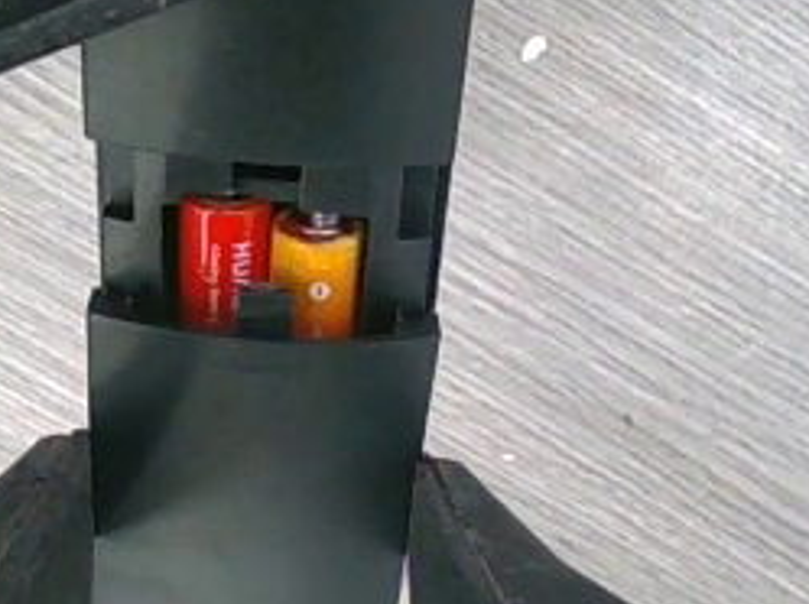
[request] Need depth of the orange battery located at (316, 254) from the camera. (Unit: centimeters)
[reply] I'd estimate 13.4 cm.
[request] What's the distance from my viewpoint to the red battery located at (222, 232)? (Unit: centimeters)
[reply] The depth is 13.3 cm.
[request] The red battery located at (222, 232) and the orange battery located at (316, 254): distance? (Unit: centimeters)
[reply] The distance is about 1.0 cm.
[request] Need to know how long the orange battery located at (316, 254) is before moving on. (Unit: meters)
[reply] I'd say 0.013 m.
